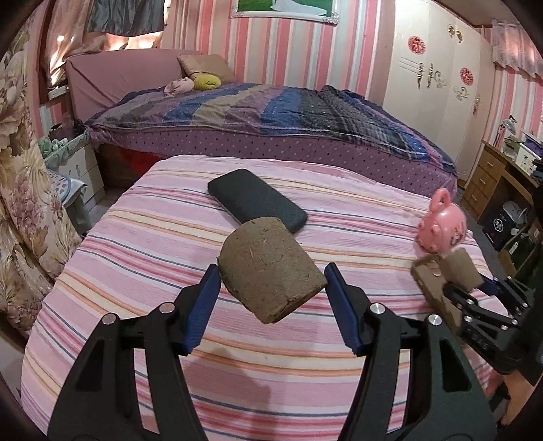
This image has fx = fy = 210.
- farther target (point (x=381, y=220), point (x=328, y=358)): Point (x=381, y=220).
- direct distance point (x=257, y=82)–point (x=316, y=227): 270 centimetres.
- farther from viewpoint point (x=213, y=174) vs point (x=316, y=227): Point (x=213, y=174).
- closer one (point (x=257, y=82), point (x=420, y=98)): Point (x=420, y=98).
